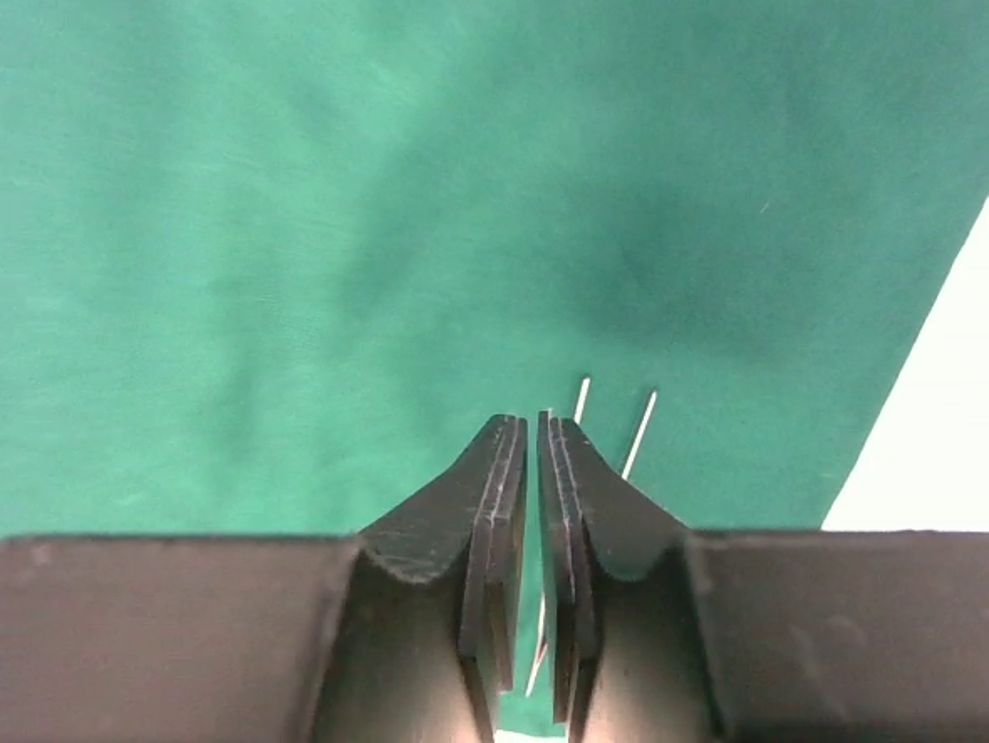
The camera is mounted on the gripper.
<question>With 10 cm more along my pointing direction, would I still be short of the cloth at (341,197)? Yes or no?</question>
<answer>no</answer>
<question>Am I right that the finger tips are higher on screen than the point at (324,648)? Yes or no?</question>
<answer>yes</answer>
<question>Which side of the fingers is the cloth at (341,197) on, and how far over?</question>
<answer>45 mm left</answer>
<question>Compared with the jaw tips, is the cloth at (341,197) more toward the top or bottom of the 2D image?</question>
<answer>top</answer>
